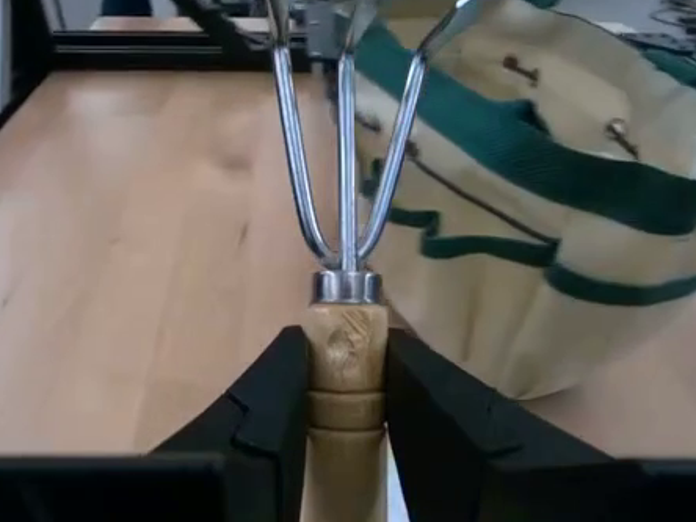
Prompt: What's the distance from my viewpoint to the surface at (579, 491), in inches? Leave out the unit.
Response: 1.8

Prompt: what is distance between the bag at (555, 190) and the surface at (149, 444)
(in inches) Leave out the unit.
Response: 7.9

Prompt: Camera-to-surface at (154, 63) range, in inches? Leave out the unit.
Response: 21.1

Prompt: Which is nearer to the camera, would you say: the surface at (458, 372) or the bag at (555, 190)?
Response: surface at (458, 372)

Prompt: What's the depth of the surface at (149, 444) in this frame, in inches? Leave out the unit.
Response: 8.9

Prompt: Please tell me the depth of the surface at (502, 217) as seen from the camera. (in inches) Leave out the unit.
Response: 7.6

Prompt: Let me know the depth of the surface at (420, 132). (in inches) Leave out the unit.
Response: 8.5

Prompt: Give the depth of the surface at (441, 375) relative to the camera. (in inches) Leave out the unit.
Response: 3.3

